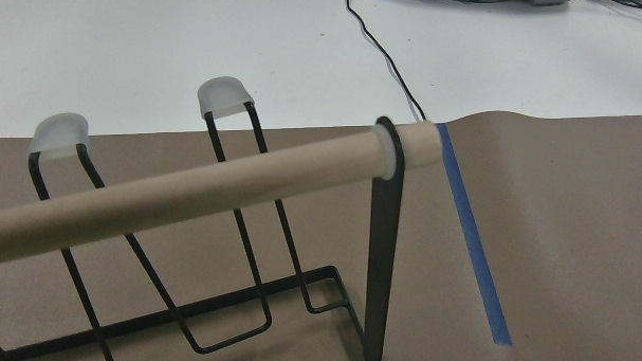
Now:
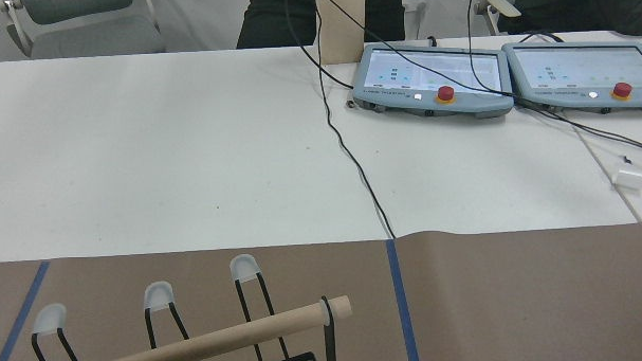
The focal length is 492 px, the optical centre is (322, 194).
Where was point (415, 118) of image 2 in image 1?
[456, 4]
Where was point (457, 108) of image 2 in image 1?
out of view
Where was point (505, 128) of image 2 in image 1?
[568, 17]
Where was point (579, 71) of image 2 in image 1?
out of view
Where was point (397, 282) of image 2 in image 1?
[453, 177]
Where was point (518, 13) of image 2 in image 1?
out of view
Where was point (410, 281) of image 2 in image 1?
[473, 176]
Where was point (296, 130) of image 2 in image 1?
[307, 15]
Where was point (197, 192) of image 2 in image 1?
[181, 81]
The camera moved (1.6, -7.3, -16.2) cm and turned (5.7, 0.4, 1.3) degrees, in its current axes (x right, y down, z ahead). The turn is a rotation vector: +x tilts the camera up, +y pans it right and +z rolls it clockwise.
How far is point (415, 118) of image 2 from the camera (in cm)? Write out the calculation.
Same point in image 1: (456, 4)
Lens distortion: small
With the camera's turn undone = (456, 4) rotated by (-5.7, -0.4, -1.3) degrees = (444, 56)
Parallax in y = 56 − 118 = -62 px
Pixels from centre = 56 − 194 = -138 px
Depth = (focal length × move down − pixels from centre × move ahead) / parallax = (492 × (-7.3) − (-138) × (-16.2)) / (-62) = (-3591.6 − 2235.6) / (-62) = -5827.2 / (-62) = 94.0 cm
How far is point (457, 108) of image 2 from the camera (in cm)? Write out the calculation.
Same point in image 1: out of view, so can't triangulate
Depth by eye ≈ 90.5 cm
